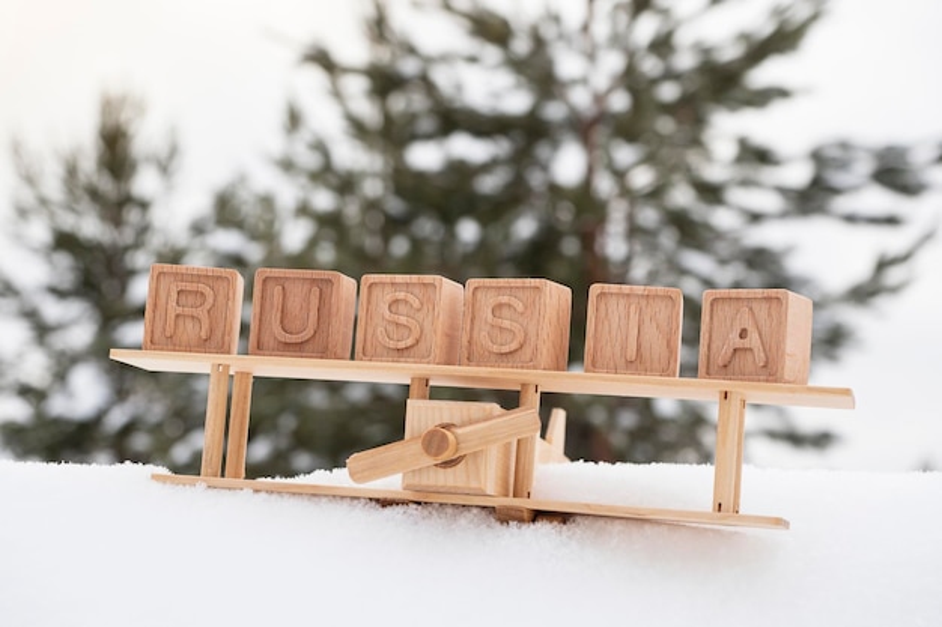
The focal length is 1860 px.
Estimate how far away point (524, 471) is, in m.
0.805
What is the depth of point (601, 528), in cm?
80.1
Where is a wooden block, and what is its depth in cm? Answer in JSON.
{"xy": [756, 336], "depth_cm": 77.6}
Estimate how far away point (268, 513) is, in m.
0.807
